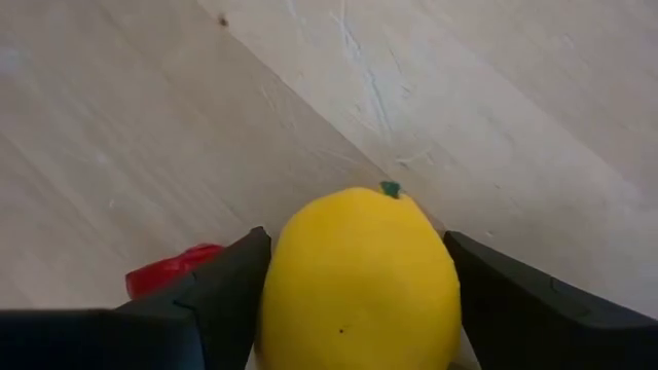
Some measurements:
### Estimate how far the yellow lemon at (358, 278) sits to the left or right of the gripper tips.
0.004 m left

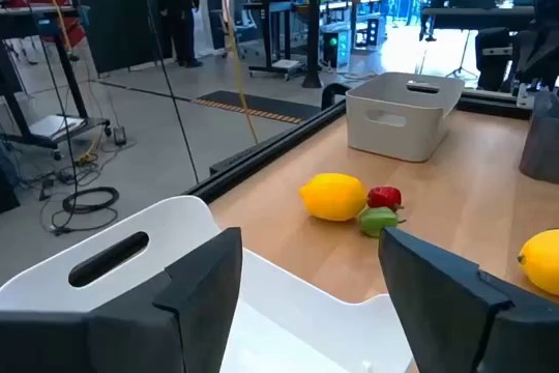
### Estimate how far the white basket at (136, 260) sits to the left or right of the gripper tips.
0.117 m left

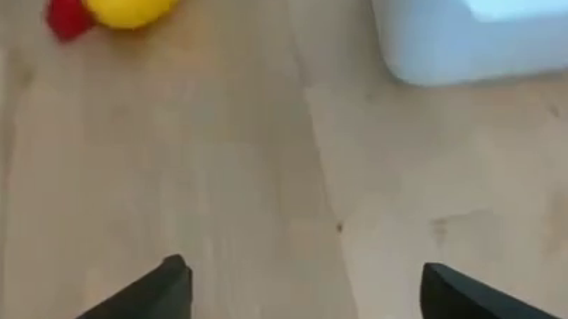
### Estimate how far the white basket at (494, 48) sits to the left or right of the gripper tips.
0.103 m right

